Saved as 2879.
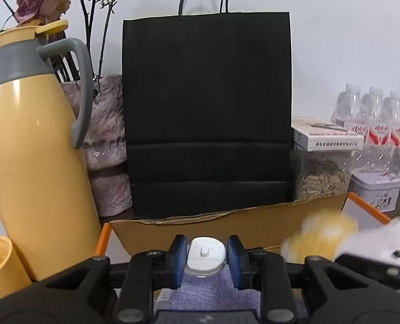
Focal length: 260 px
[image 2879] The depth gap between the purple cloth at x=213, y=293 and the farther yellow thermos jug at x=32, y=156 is 10.7 centimetres.
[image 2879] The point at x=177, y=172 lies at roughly 39.8 centimetres from the camera.
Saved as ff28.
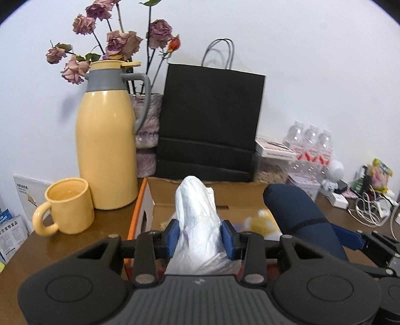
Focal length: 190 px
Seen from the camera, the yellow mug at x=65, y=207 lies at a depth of 26.0 centimetres.
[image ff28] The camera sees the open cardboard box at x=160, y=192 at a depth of 39.8 centimetres.
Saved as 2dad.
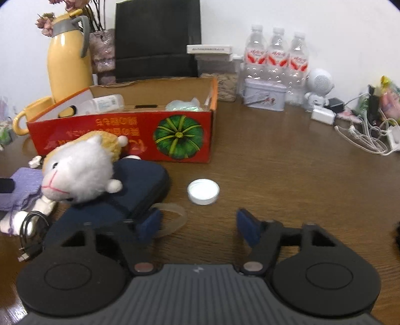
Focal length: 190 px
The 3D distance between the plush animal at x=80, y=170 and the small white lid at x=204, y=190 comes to 11.7 centimetres.
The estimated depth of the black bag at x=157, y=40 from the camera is 41.2 centimetres.
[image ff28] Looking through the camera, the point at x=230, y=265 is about 12.6 centimetres away.
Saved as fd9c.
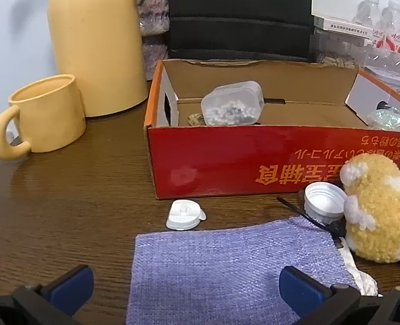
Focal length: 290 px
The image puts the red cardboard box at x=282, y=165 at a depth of 23.4 centimetres.
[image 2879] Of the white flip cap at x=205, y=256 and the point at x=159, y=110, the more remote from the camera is the point at x=159, y=110.
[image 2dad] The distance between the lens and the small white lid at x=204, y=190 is 18.5 centimetres.
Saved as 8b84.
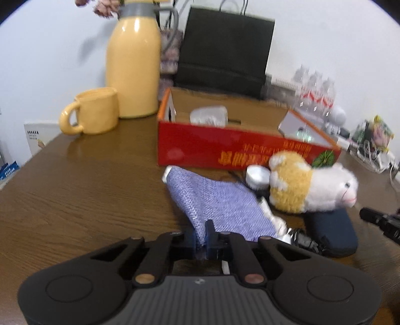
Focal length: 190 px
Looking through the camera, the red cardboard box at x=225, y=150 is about 25.5 centimetres away.
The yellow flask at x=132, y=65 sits 33.2 centimetres from the camera.
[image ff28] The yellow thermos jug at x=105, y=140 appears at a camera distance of 31.7 centimetres.
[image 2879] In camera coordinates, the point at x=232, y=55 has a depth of 34.3 centimetres.
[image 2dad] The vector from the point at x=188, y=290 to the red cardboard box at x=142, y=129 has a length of 19.7 centimetres.
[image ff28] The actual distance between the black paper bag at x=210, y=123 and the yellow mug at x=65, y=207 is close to 38.2 centimetres.
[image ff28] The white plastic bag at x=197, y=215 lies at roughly 14.7 centimetres from the camera.
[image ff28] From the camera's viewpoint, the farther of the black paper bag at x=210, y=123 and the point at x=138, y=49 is the black paper bag at x=210, y=123.
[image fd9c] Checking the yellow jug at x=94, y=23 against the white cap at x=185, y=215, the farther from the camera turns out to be the yellow jug.
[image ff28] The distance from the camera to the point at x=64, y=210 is 26.1 centimetres.
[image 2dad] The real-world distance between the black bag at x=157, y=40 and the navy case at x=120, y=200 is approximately 46.1 centimetres.
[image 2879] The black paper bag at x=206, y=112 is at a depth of 37.1 centimetres.
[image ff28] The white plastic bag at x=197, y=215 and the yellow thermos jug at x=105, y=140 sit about 26.9 centimetres from each other.
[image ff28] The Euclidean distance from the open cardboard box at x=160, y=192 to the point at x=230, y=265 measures 29.5 centimetres.
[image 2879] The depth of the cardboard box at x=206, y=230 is 29.8 centimetres.
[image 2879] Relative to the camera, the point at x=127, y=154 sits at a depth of 39.0 centimetres.
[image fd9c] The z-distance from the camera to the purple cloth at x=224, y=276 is 17.7 centimetres.
